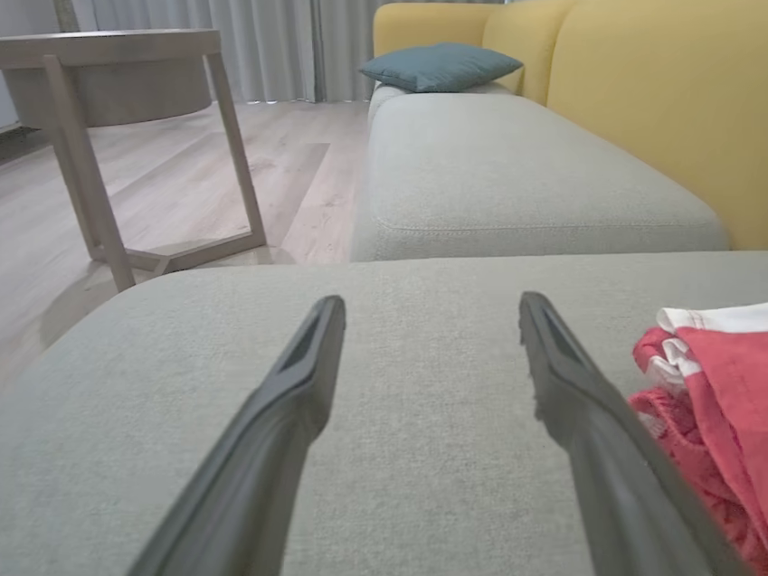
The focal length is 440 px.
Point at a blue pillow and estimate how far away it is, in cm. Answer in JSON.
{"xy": [450, 66], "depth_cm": 159.8}
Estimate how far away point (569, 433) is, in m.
0.080
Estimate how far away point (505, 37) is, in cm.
204.5
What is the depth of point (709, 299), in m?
0.363
